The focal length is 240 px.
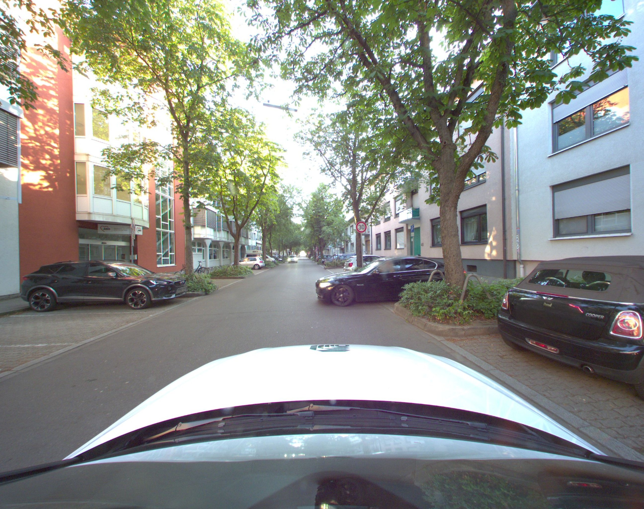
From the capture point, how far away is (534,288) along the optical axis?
3246 millimetres

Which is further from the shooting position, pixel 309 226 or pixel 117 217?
pixel 309 226

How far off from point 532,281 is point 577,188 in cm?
747

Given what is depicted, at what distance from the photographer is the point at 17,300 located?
8716 mm

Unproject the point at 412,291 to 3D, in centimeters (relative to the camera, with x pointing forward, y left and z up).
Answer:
(609, -217, -95)

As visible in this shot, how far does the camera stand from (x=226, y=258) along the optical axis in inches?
1377

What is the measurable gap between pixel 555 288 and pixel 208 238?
90.0ft

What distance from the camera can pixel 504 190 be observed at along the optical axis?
10.6m

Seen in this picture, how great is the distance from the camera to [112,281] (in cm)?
749

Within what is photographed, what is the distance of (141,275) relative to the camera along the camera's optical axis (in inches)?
314

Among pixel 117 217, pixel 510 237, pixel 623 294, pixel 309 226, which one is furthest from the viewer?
pixel 309 226

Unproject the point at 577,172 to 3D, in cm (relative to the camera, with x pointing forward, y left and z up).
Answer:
(791, -824, 260)

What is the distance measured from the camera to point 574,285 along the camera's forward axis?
293cm

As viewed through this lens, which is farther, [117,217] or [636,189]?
[117,217]

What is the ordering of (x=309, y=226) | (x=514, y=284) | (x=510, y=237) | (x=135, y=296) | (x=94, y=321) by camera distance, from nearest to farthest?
(x=514, y=284)
(x=94, y=321)
(x=135, y=296)
(x=510, y=237)
(x=309, y=226)

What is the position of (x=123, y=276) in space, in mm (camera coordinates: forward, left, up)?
(7607, 6425, -730)

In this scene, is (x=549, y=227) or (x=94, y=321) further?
(x=549, y=227)

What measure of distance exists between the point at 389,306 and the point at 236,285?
9.39m

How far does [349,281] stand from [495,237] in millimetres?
8424

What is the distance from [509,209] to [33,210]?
20.0 meters

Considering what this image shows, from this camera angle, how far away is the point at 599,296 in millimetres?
2624

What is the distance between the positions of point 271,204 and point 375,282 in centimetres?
1461

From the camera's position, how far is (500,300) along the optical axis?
151 inches
